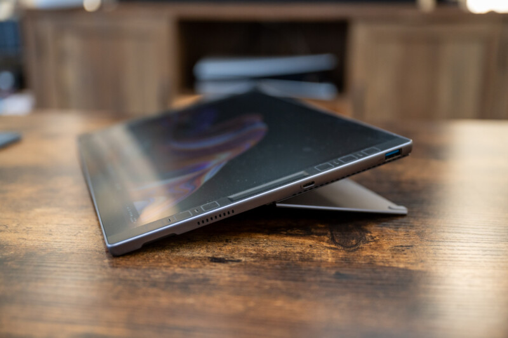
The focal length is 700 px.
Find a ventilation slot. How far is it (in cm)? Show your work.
Pixel: (347, 176)
Endpoints: (291, 196), (407, 154)
Span in pixels = √((407 − 291)² + (196 − 154)²) = 123 px
Actual span ≈ 8.4 cm
Depth = focal length × actual span / span in pixels = 700 × 8.4 / 123 = 47.8 cm
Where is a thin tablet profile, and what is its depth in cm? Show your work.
Pixel: (220, 162)
Endpoints: (91, 187), (408, 139)
Span in pixels = √((408 − 91)² + (187 − 139)²) = 321 px
Actual span ≈ 23.1 cm
Depth = focal length × actual span / span in pixels = 700 × 23.1 / 321 = 50.4 cm
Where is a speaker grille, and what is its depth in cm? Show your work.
Pixel: (216, 217)
Endpoints: (197, 223), (233, 211)
Span in pixels = √((233 − 197)² + (223 − 211)²) = 38 px
Actual span ≈ 2.4 cm
Depth = focal length × actual span / span in pixels = 700 × 2.4 / 38 = 44.2 cm
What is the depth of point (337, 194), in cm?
51.9
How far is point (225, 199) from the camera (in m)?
0.458
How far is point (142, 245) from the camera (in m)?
0.446
